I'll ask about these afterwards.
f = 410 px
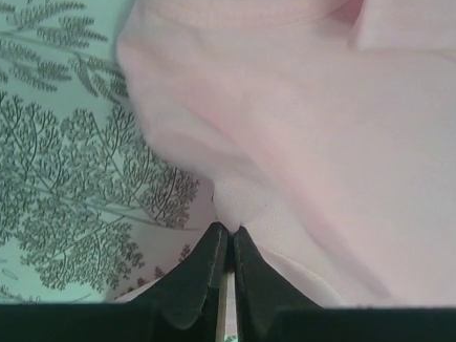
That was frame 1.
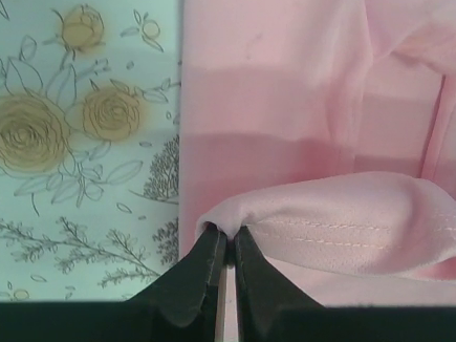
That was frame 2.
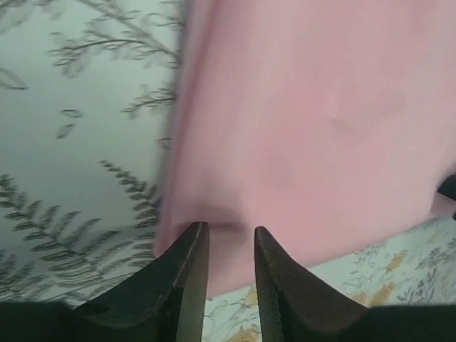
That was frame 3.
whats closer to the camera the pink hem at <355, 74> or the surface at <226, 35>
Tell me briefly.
Looks like the surface at <226, 35>.
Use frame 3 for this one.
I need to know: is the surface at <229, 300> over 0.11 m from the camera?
yes
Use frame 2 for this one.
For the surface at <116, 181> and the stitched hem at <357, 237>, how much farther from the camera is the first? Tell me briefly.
Around 0.033 m deeper.
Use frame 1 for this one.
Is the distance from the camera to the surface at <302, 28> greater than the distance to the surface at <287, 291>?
yes
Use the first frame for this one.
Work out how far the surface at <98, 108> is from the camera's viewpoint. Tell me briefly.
Around 0.175 m.
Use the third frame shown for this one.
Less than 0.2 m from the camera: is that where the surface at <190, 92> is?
yes
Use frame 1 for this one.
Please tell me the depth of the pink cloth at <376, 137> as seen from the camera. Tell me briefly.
Roughly 0.208 m from the viewpoint.
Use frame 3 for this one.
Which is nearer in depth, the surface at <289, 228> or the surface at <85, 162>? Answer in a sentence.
The surface at <85, 162> sits closer.
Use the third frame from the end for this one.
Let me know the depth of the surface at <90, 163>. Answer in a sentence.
The depth is 0.186 m.
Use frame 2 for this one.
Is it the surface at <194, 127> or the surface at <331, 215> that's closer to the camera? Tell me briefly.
Going with the surface at <331, 215>.
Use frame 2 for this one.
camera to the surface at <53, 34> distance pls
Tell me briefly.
About 0.179 m.
